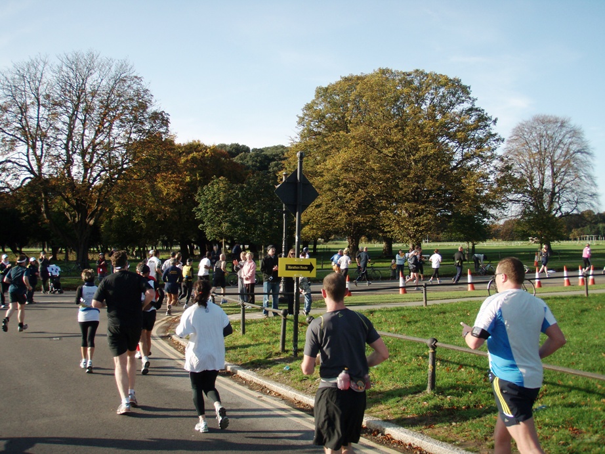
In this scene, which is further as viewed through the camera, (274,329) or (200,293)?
(274,329)

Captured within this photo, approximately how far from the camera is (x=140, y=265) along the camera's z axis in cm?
930

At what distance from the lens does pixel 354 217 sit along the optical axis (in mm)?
40031

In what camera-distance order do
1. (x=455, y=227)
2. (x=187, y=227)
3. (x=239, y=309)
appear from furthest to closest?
(x=187, y=227) → (x=455, y=227) → (x=239, y=309)

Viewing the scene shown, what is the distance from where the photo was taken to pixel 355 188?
128 ft

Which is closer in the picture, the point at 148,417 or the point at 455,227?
the point at 148,417

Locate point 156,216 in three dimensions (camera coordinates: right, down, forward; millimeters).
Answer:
(-13866, -997, 49312)

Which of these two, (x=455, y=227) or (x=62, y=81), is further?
(x=455, y=227)

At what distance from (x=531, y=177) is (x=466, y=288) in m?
31.2

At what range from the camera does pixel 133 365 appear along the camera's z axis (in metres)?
6.79

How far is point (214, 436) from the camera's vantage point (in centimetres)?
558

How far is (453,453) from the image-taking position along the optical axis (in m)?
4.90

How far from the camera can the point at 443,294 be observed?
18922 millimetres

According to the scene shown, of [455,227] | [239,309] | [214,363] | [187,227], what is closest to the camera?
[214,363]

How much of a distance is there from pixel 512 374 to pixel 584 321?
351 inches

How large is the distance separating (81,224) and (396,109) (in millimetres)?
23787

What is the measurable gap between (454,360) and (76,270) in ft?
101

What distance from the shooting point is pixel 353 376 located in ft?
12.8

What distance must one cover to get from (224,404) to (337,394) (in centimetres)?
353

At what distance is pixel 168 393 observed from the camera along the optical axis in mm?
7375

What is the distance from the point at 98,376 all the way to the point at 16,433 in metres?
2.70

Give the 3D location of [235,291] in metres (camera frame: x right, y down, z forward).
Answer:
(-3.00, 2.87, 23.19)

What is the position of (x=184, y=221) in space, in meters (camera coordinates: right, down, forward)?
(-12.03, -0.60, 53.03)
